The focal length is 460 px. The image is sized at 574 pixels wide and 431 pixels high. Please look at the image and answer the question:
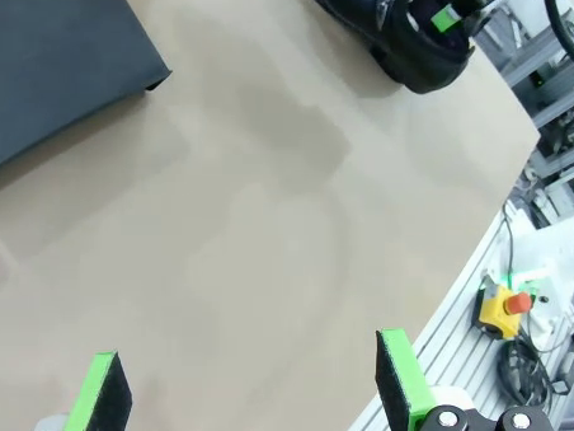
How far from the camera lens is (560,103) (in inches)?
90.23

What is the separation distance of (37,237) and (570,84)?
2.883m

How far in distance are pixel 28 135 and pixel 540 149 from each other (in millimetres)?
2911

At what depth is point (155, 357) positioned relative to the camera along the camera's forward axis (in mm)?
390

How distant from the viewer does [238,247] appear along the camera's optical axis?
0.470 meters

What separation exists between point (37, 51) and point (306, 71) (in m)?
0.364

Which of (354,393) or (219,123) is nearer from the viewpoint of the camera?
(354,393)

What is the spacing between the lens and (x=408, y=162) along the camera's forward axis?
0.645 meters

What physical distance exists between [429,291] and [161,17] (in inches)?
19.29

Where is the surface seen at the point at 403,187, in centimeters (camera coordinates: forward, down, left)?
(62.0, -3.8, -16.0)

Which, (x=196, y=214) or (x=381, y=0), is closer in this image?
(x=196, y=214)

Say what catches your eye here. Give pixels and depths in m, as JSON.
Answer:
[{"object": "emergency stop button", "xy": [509, 305], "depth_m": 0.751}]

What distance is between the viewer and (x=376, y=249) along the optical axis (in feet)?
1.830

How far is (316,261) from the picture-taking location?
0.511 metres

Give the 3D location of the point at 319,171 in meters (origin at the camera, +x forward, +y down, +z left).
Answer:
(0.558, -0.054, -0.040)

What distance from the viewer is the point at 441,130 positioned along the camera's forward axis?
2.346 feet

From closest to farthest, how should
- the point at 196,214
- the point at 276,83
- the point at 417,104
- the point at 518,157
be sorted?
1. the point at 196,214
2. the point at 276,83
3. the point at 417,104
4. the point at 518,157

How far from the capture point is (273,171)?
1.722ft
